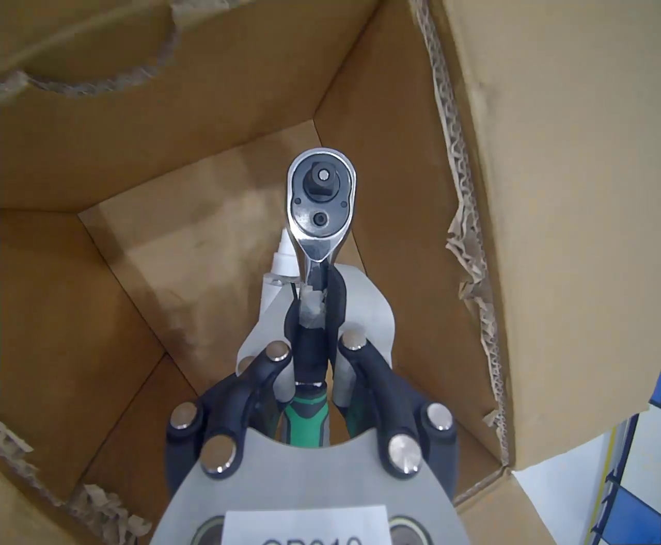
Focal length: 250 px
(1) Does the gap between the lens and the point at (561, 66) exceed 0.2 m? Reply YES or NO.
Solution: NO.
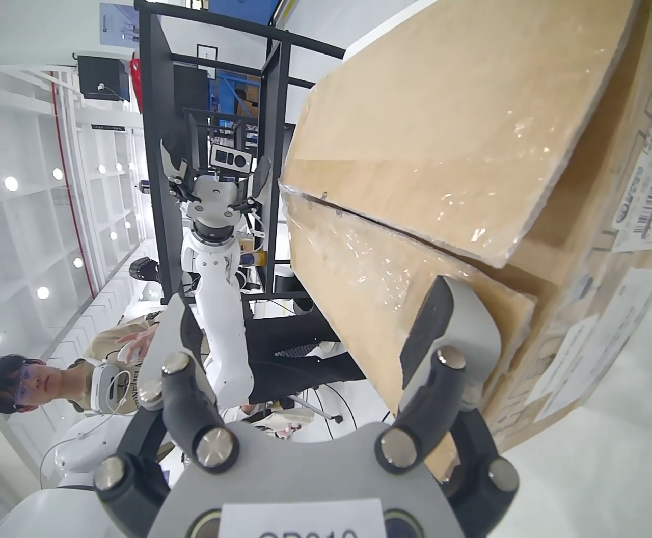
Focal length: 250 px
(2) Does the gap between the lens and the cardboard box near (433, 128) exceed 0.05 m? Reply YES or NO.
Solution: YES.
